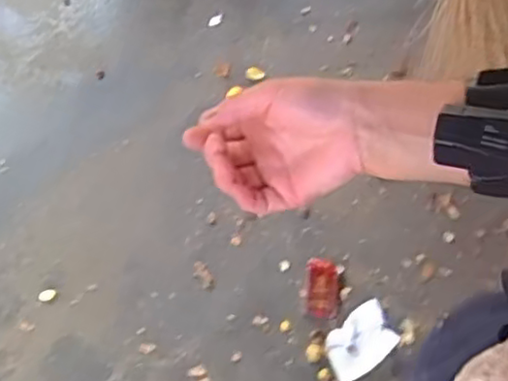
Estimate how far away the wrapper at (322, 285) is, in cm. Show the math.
Endpoints: (324, 259), (322, 320)
True size: about 11.8 cm
Apparent size = sqrt((324 - 322)^2 + (320 - 259)^2) = 61 px
Focal length: about 670 px
Distance = focal length * true size / apparent size = 670 * 11.8 / 61 = 129.6 cm
